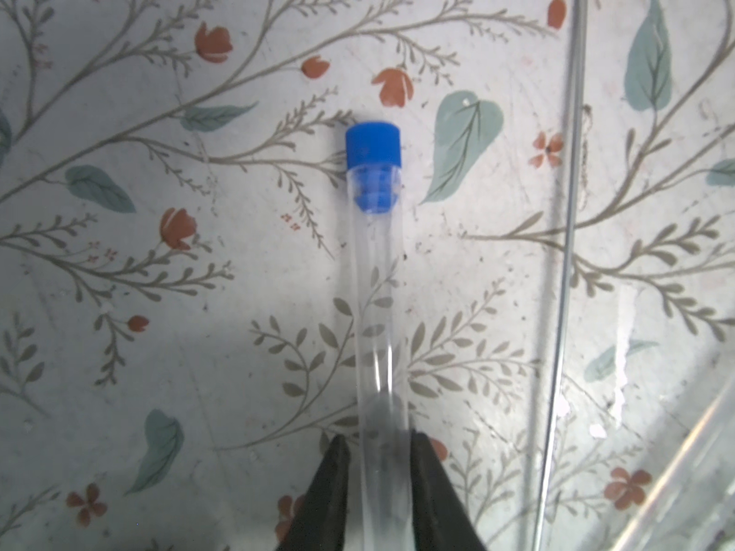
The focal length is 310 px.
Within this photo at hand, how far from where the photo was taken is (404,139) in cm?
9.4

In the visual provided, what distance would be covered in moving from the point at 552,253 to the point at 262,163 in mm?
93

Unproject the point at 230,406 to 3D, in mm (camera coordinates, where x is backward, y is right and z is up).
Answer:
(-99, -43, -38)

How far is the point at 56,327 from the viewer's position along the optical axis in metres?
0.101

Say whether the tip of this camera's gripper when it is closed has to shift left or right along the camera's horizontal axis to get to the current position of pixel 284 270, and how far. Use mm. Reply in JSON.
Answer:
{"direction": "left", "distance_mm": 28}

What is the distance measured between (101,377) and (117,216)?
0.156 ft

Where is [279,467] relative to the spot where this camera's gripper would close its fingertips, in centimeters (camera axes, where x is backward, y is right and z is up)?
(-0.6, -3.1, -0.6)

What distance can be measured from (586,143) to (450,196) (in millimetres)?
44

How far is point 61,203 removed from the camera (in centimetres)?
9.9

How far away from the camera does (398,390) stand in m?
0.095

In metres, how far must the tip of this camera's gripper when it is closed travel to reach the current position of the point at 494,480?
0.039

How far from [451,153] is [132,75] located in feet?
0.326

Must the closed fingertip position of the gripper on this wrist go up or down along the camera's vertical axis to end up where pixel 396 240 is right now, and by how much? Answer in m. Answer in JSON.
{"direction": "up", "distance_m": 0.061}

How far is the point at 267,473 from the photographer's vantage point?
0.328 ft

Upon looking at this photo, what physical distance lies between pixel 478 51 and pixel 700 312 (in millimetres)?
101

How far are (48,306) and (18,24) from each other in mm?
80

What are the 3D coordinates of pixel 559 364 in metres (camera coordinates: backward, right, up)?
(-0.093, 0.059, -0.025)

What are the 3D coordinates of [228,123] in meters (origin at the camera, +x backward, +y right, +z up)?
(-0.096, -0.042, 0.043)

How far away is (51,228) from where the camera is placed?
3.92 inches

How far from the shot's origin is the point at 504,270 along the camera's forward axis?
0.308 ft

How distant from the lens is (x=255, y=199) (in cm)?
9.7

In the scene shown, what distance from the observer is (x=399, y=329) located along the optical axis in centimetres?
9.5
